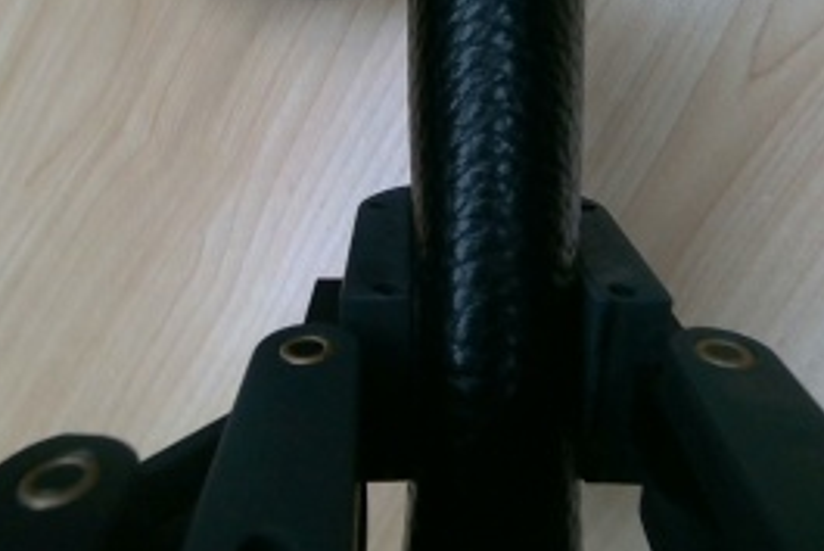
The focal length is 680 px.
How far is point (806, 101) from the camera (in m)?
0.18
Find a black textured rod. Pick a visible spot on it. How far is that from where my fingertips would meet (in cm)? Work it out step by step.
Where the fingertips would meet: at (468, 250), depth ≈ 11.4 cm
Black textured rod: at (495, 66), depth ≈ 8.0 cm
Forward = object depth − fingertip depth = 8.0 − 11.4 = -3.4 cm
Right of the fingertips ≈ 0.1 cm
Down from the fingertips ≈ -2.4 cm
Distance = √(forward² + right² + down²) = √((-3.4)² + 0.1² + (-2.4)²) = 4.2 cm
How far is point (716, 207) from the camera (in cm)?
18.3
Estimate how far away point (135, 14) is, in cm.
27.2
